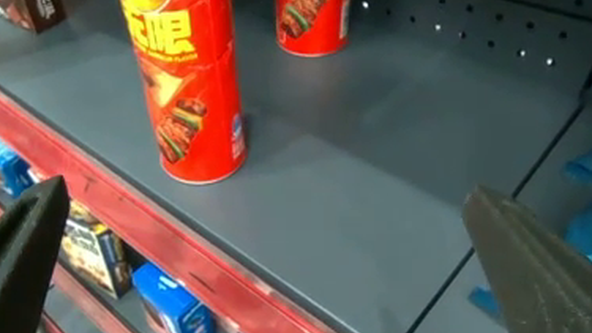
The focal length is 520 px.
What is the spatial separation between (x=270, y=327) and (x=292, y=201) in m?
0.091

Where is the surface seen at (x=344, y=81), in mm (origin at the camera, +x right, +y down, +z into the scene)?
(40, -73, 462)

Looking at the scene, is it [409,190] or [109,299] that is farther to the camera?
[109,299]

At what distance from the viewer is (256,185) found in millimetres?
376

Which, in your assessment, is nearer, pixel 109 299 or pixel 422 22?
pixel 422 22

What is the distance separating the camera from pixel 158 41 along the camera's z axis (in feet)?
0.960

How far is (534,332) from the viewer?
9.8 centimetres

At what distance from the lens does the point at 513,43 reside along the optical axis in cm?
46.8

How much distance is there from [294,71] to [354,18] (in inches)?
3.93

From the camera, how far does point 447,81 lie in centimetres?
45.9

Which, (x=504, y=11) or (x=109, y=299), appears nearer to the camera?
(x=504, y=11)

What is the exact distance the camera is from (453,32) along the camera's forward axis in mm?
492

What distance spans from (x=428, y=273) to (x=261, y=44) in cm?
28.0

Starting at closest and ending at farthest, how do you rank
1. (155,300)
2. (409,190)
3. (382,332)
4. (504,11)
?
(382,332) < (409,190) < (504,11) < (155,300)

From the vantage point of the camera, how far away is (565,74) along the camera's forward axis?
0.456 m

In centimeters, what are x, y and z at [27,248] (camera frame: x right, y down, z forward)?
(-5.0, 1.5, 9.0)

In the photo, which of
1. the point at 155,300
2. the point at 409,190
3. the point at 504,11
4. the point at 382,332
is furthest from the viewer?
the point at 155,300

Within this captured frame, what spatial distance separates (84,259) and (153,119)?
0.449 metres

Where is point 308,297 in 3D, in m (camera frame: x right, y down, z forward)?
(0.007, 0.079, 0.311)

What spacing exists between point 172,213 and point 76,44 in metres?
0.263

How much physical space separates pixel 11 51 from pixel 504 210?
0.545 meters

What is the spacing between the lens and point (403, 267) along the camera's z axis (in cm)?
32.7

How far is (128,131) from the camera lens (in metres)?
0.421
